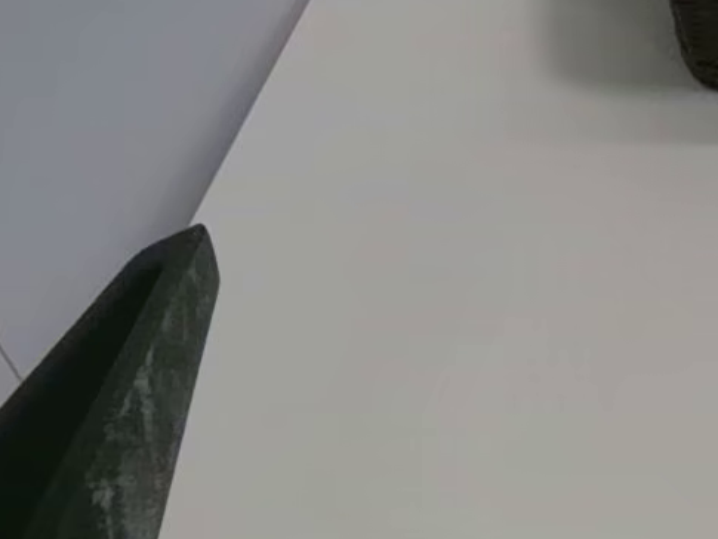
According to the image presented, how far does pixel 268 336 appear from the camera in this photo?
42.8 cm

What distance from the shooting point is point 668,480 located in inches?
13.02

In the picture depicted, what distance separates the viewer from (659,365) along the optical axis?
371 mm

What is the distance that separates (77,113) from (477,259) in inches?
7.31

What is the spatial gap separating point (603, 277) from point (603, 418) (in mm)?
80

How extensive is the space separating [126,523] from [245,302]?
0.357 m

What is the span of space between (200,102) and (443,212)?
158 millimetres

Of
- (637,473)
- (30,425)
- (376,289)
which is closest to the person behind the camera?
(30,425)

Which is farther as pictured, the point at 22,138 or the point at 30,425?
the point at 22,138

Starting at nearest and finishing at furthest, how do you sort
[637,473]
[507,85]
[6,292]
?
[637,473], [6,292], [507,85]

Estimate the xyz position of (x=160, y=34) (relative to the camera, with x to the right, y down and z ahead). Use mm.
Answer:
(-96, -117, 498)

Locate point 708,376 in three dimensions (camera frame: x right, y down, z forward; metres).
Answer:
(0.139, 0.043, 0.362)

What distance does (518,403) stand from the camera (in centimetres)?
37.2

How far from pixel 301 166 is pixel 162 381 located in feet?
1.387

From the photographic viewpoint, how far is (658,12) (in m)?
0.579

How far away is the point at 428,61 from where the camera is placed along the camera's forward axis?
58.3 cm

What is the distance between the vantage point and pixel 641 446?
34.4 cm

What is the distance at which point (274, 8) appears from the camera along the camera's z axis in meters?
0.636

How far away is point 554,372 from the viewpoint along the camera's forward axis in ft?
1.247

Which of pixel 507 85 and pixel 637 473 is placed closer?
pixel 637 473

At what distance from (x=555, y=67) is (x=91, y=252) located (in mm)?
279

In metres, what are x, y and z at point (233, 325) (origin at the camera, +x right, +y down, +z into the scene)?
(-0.054, 0.025, 0.439)

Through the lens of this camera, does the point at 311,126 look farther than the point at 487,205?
Yes
